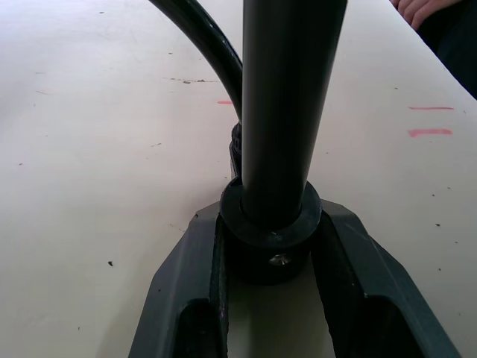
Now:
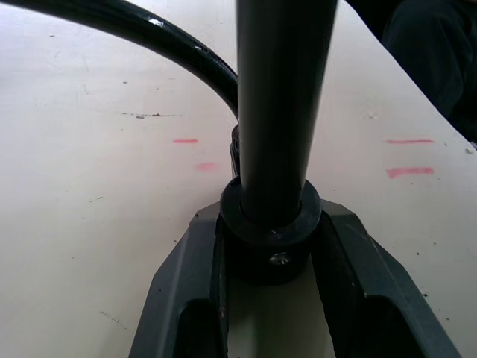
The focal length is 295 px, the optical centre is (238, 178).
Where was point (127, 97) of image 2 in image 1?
[173, 65]
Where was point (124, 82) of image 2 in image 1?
[170, 53]
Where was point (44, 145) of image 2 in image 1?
[106, 103]
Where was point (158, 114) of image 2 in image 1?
[202, 80]
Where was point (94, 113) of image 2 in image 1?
[145, 78]
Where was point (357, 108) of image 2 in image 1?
[382, 79]
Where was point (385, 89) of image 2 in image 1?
[410, 63]
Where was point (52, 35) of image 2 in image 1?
[99, 11]
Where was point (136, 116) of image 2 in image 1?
[183, 81]
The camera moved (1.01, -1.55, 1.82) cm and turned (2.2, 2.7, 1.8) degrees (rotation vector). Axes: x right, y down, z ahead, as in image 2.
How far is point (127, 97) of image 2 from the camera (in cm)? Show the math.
Same point in image 1: (173, 65)
Lens distortion: small
Without the rotation = (173, 65) rotated by (-2.2, -2.7, -1.8) degrees = (156, 79)
Parallax in x = 156 - 127 = 29 px
Pixels from centre = 156 - 238 = -82 px
Depth = (focal length · move right - pixels from centre · move ahead) / parallax = (295 · 1.01 - (-82) · 1.82) / 29 = (297.95 - (-149.24)) / 29 = 447.19 / 29 = 15.4 cm
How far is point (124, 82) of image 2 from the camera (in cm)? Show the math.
Same point in image 1: (170, 53)
Lens distortion: small
Without the rotation = (170, 53) rotated by (-2.2, -2.7, -1.8) degrees = (153, 67)
Parallax in x = 153 - 124 = 29 px
Pixels from centre = 153 - 238 = -85 px
Depth = (focal length · move right - pixels from centre · move ahead) / parallax = (295 · 1.01 - (-85) · 1.82) / 29 = (297.95 - (-154.7)) / 29 = 452.65 / 29 = 15.6 cm
